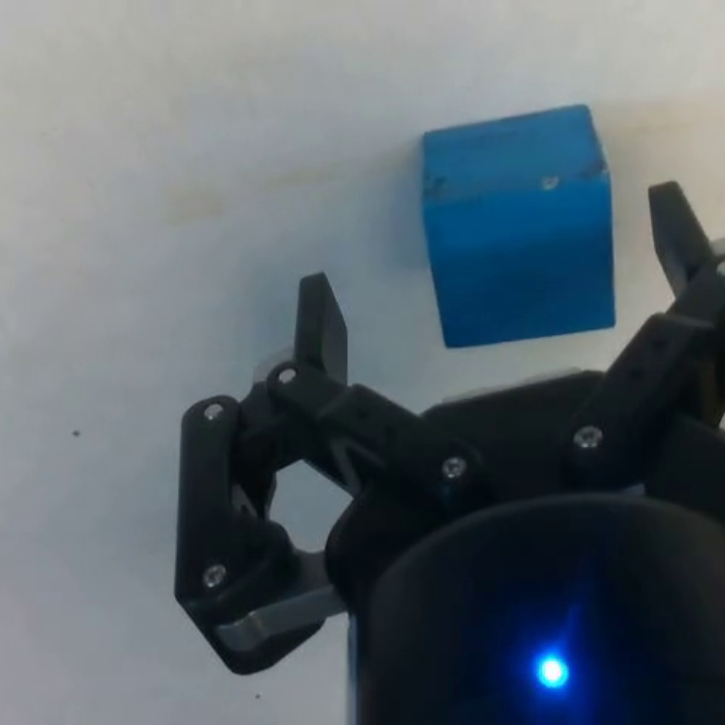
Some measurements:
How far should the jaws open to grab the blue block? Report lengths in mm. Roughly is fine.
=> 48 millimetres
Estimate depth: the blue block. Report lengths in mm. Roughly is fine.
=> 242 millimetres
